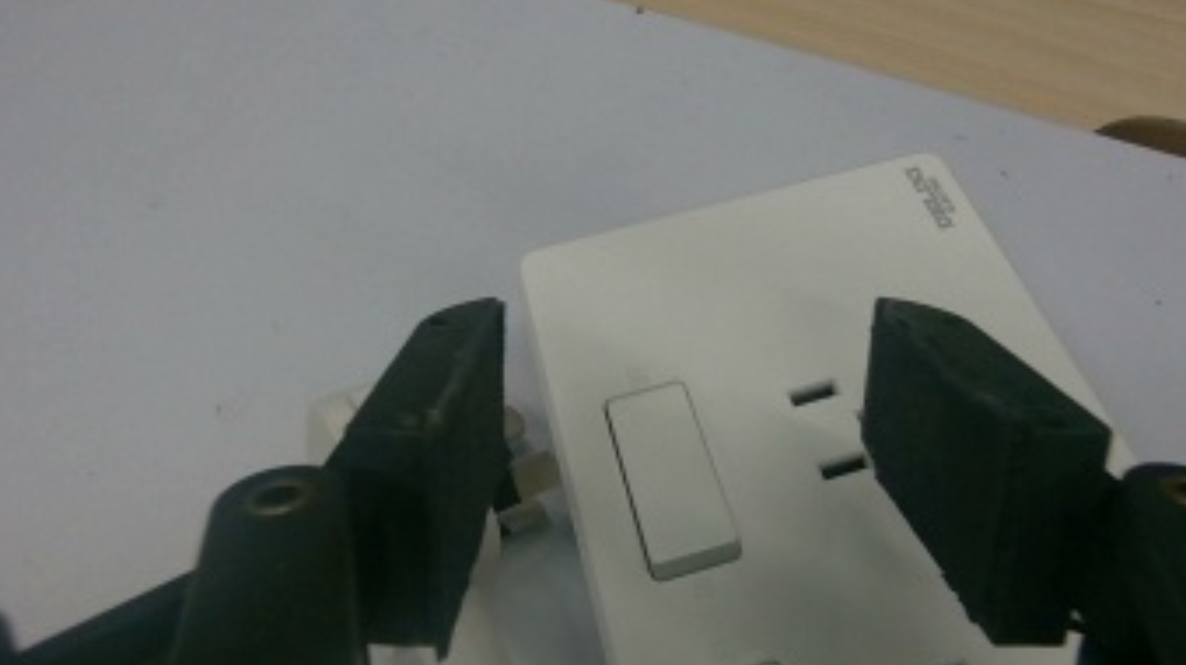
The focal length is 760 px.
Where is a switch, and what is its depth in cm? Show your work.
Pixel: (683, 516)
Edge pixels: (648, 389), (697, 568)
Size in the image = √((697 − 648)² + (568 − 389)²) = 186 px
Physical size ≈ 2.9 cm
Depth = focal length × physical size / size in the image = 760 × 2.9 / 186 = 11.8 cm
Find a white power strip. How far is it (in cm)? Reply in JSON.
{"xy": [781, 617], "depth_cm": 10.6}
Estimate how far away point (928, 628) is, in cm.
10.4
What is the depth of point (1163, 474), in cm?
6.7
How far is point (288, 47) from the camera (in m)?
0.21
